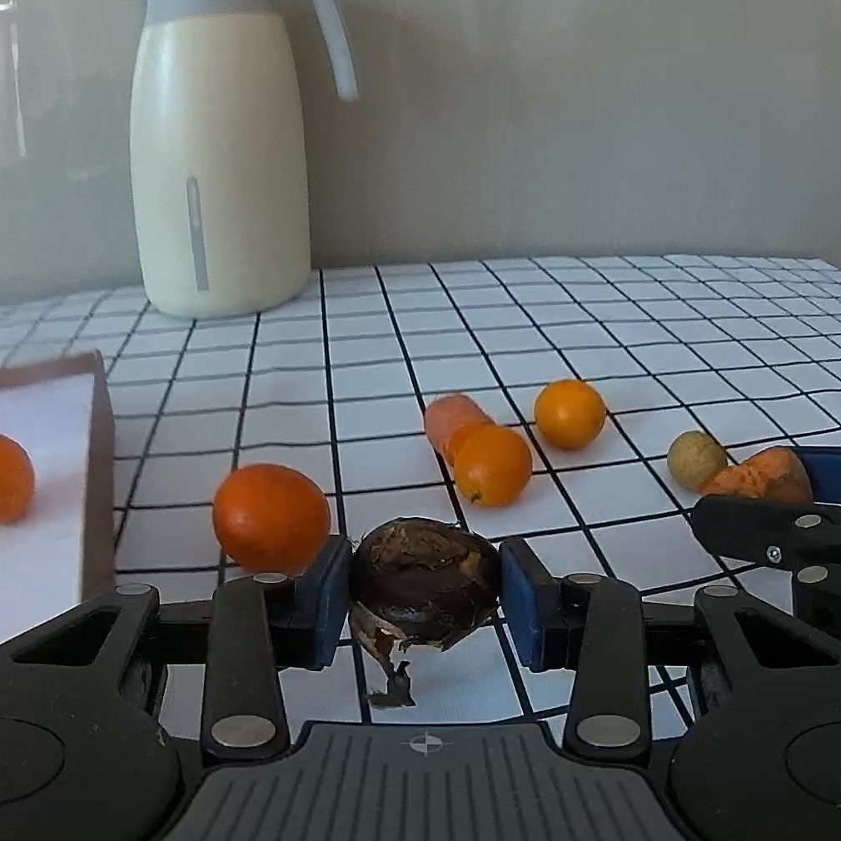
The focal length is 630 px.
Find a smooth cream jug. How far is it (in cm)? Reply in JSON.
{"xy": [221, 177], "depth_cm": 38.5}
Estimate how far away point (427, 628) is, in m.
0.13
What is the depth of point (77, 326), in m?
0.43
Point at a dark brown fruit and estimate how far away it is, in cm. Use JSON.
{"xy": [425, 585], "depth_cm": 13.3}
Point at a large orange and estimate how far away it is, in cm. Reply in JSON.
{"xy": [271, 516], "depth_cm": 20.4}
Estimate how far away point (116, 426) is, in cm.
30.8
